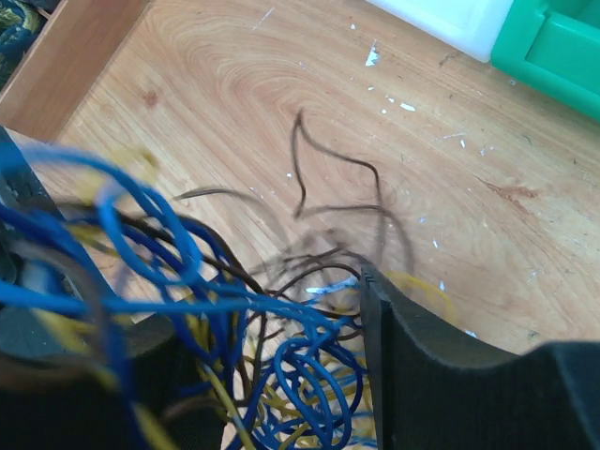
The surface at (158, 375) lies at a distance from the surface at (480, 33) of about 7 inches.
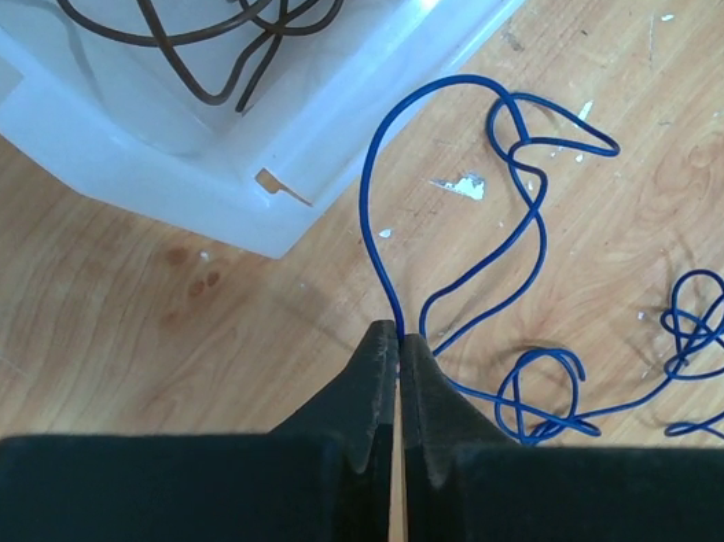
The surface at (459, 26) lies at a distance from the surface at (646, 313) of about 5 inches.
